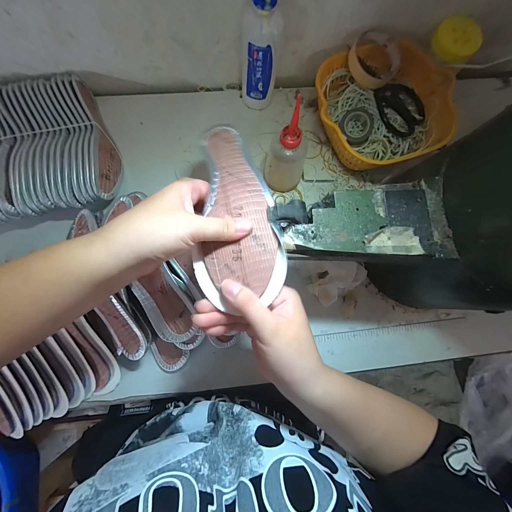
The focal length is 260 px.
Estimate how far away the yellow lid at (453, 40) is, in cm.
40.7
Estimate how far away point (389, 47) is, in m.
0.408
